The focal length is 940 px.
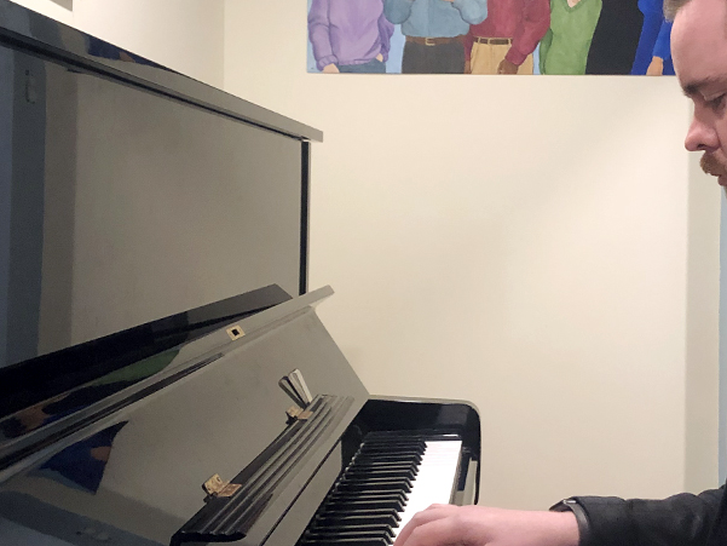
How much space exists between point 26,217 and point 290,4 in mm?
2276

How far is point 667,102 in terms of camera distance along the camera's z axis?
2874 millimetres

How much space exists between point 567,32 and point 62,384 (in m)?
2.33

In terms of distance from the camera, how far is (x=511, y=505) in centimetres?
296

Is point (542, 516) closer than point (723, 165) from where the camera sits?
No

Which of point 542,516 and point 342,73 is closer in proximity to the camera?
point 542,516

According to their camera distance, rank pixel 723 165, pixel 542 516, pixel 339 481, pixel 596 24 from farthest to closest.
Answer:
pixel 596 24 → pixel 339 481 → pixel 542 516 → pixel 723 165

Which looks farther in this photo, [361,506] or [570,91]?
[570,91]

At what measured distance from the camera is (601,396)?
2.93 m

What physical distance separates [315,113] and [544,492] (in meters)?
1.42

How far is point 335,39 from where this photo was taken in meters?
2.98

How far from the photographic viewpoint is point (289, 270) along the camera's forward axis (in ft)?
6.10

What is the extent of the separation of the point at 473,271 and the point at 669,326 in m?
0.64

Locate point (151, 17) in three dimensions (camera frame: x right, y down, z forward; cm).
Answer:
(-55, -67, 253)

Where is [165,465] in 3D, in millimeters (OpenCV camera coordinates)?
(-214, 209, 1024)

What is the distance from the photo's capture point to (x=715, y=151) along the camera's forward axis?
1075mm

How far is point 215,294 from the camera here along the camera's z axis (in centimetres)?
143

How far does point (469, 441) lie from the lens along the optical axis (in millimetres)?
1874

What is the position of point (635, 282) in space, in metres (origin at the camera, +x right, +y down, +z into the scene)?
(0.86, 0.03, 2.91)

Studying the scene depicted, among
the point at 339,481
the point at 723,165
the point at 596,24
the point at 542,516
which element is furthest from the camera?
the point at 596,24

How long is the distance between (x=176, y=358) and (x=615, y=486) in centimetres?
211

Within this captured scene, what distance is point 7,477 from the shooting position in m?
0.77

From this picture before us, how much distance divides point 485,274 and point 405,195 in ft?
1.17
